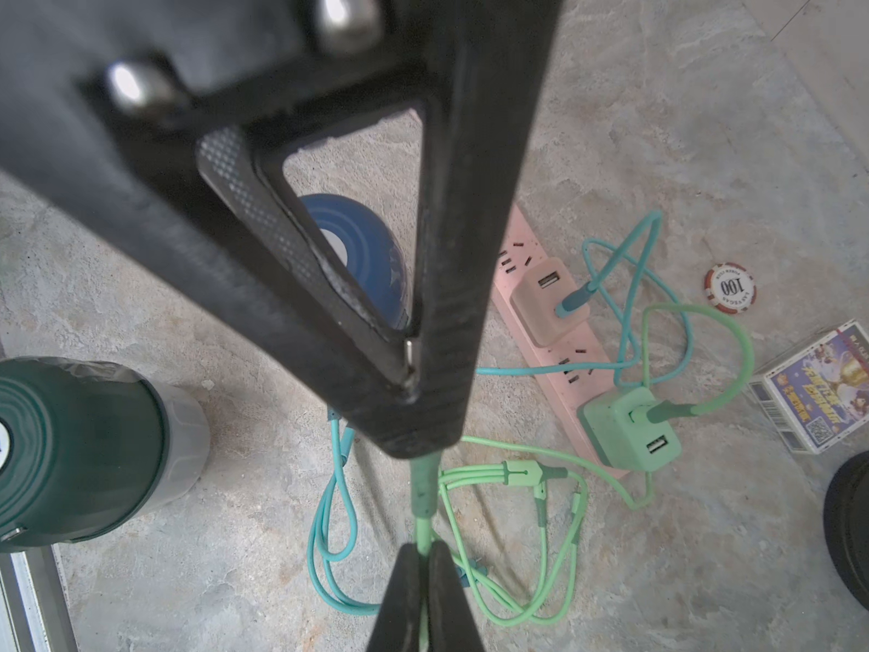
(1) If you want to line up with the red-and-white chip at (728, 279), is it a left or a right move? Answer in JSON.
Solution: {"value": "right"}
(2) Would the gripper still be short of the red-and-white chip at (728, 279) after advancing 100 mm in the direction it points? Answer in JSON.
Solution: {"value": true}
